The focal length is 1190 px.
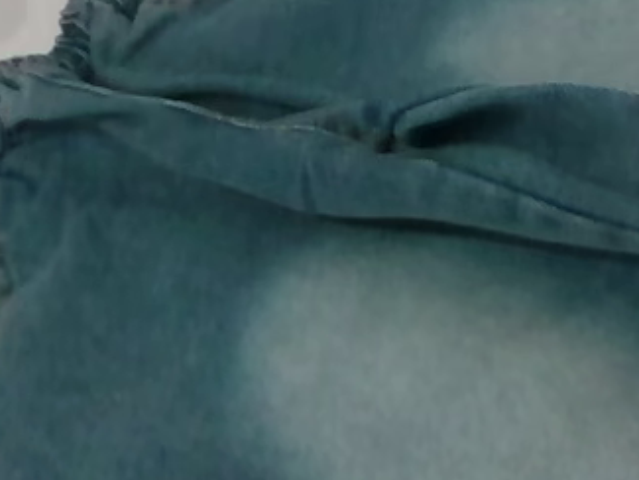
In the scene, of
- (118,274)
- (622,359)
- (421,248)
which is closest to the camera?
(622,359)

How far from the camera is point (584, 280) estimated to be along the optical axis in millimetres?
325

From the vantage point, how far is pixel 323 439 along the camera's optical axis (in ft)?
1.148

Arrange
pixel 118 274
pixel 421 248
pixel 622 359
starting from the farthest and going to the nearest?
pixel 118 274 → pixel 421 248 → pixel 622 359

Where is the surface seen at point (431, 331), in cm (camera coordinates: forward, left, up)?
(34.8, -3.3, -2.7)

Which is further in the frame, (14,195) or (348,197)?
(14,195)

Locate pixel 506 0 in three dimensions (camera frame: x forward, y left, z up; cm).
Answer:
(41.4, -6.5, 8.4)

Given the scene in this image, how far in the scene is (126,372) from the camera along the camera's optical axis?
16.10 inches

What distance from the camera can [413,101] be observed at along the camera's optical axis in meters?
0.396

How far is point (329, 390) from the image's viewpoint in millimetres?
358

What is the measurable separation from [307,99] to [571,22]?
10.4 cm

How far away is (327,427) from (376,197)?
0.078 meters

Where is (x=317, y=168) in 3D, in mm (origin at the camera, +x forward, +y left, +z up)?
(403, 1, 24)

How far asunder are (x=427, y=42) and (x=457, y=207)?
0.087 metres

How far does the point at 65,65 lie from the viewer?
53.7cm

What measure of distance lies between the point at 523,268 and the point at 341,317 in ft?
0.208

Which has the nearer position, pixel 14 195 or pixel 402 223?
pixel 402 223

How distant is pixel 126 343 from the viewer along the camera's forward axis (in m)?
0.418

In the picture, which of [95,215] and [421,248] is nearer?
[421,248]

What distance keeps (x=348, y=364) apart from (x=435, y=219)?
0.052 metres

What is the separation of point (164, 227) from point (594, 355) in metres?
0.189

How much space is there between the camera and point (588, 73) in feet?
1.221

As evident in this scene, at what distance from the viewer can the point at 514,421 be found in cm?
31.5
